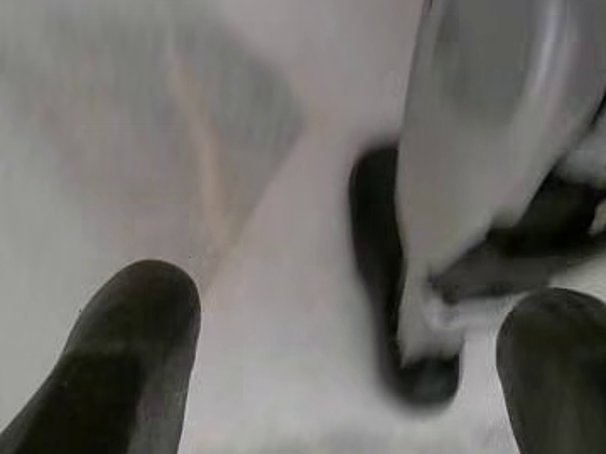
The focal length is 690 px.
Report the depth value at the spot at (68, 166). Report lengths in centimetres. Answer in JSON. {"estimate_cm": 53.5}
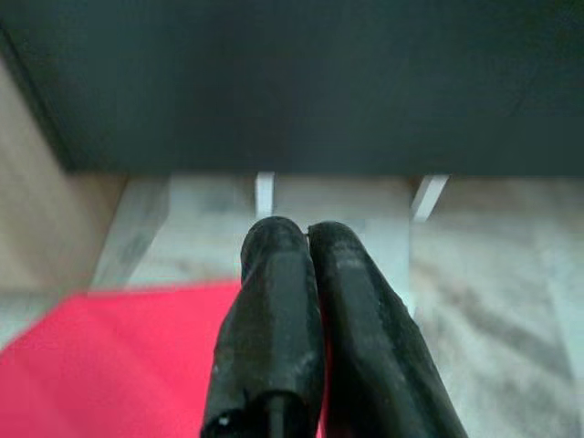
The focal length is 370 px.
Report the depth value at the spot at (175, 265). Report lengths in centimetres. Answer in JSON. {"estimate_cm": 81.0}
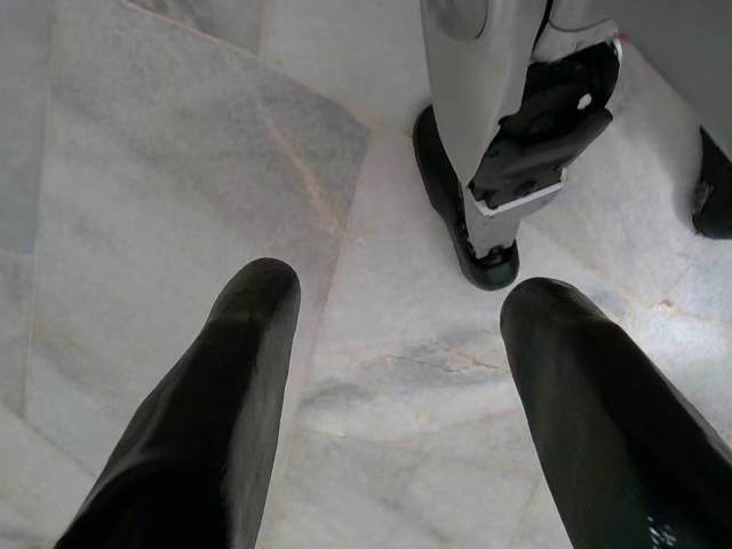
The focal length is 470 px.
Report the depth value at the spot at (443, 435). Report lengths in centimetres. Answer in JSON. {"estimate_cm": 58.9}
